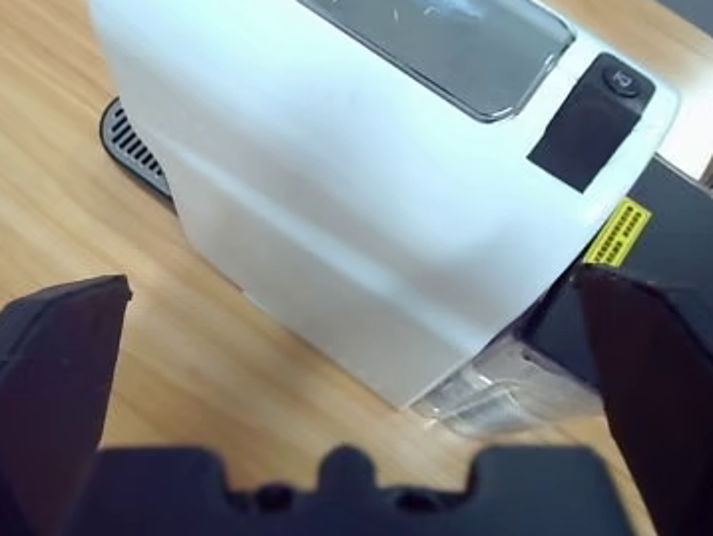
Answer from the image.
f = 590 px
Taking the point at <560, 138> as the reference, how far behind it is the point at <236, 347> in depth?
A) 43 centimeters B) 28 centimeters C) 19 centimeters D) 12 centimeters
Answer:
C
Which of the two, the point at <56, 250> or the point at <548, 184>, is further from the camera?
A) the point at <56, 250> B) the point at <548, 184>
Answer:
A
depth from camera for the point at <604, 333>
A) 6 centimeters B) 38 centimeters C) 20 centimeters D) 11 centimeters
Answer:
D
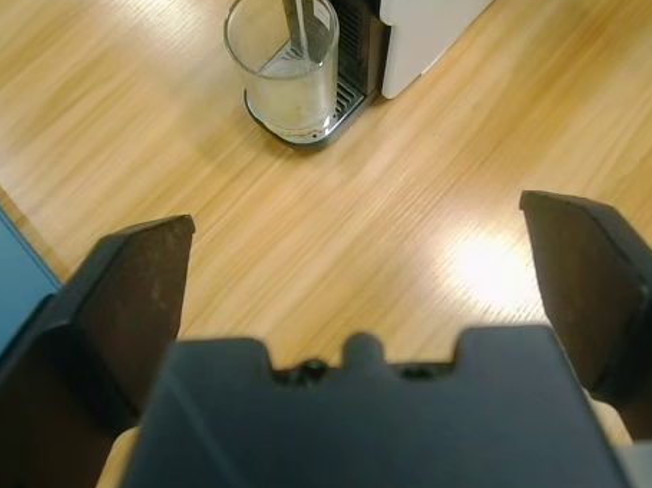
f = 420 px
Which of the two, the point at <323, 93> or the point at <20, 98>, is further from the camera?
A) the point at <323, 93> B) the point at <20, 98>
Answer:
B
depth from camera for the point at <566, 27>
A) 39 centimeters B) 71 centimeters
Answer:
A
